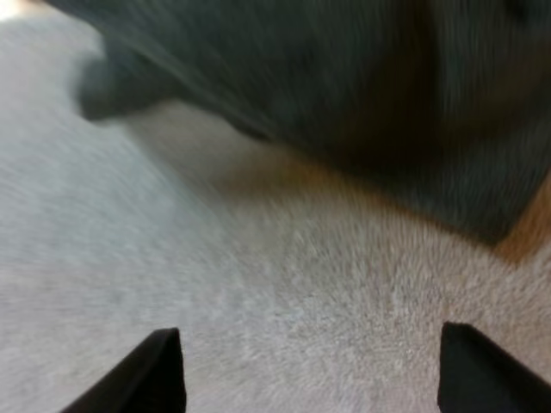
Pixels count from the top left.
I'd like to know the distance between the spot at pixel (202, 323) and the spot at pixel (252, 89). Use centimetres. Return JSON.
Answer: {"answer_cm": 11.6}
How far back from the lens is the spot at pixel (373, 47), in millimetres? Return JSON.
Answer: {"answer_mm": 231}
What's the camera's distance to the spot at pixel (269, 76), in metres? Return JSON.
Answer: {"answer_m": 0.235}
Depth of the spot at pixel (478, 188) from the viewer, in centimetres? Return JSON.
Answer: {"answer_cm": 25.6}
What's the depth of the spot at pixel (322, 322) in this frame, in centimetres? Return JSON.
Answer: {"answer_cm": 25.9}
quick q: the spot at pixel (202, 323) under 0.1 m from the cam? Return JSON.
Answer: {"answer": false}
